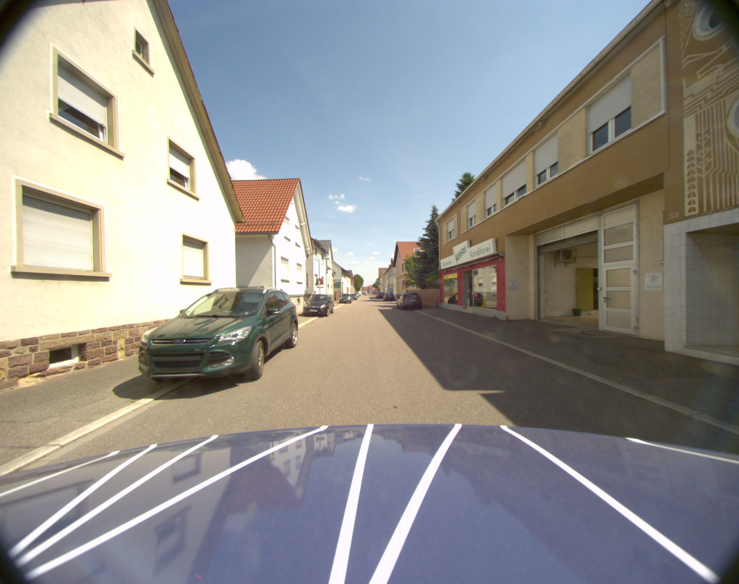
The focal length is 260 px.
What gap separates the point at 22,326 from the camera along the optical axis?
14.1 feet

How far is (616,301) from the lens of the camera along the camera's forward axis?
7.97 m

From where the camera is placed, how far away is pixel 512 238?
11924 millimetres

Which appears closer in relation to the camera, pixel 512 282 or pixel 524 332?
pixel 524 332

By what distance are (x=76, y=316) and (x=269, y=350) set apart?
12.3 ft

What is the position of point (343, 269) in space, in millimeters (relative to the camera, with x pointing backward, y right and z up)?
(-63198, -6547, 6154)

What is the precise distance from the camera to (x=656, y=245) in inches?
269

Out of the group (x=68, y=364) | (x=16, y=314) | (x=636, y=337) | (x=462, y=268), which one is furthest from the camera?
(x=462, y=268)

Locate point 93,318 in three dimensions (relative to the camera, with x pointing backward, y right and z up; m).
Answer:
(-5.37, -5.75, -0.48)

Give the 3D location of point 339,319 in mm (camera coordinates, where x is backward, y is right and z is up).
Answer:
(-16391, -2008, -1529)

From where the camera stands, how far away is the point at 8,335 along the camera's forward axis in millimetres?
4109

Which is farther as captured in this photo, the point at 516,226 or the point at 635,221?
the point at 516,226

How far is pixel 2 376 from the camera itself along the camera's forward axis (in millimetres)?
4019

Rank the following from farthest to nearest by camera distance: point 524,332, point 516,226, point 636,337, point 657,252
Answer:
point 516,226, point 524,332, point 636,337, point 657,252

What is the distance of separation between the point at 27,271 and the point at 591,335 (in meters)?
13.9

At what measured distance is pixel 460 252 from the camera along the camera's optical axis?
55.6ft

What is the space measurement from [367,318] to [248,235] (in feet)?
27.1

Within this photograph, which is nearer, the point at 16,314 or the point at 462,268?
the point at 16,314

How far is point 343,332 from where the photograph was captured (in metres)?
10.9

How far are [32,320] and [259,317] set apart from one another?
3619mm

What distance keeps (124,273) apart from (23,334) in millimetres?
2123

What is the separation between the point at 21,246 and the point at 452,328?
40.4 feet

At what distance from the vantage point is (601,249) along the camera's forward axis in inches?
328
